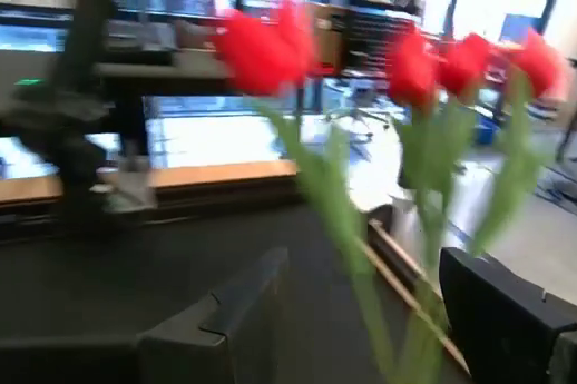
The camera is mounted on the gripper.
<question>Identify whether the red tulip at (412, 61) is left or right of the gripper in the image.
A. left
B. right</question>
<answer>B. right</answer>
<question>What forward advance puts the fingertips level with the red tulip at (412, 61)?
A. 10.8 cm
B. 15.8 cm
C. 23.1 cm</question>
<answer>A. 10.8 cm</answer>
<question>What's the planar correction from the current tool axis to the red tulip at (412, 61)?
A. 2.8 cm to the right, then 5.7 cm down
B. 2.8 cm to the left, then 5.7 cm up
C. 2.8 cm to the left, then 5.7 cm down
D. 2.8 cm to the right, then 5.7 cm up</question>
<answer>D. 2.8 cm to the right, then 5.7 cm up</answer>
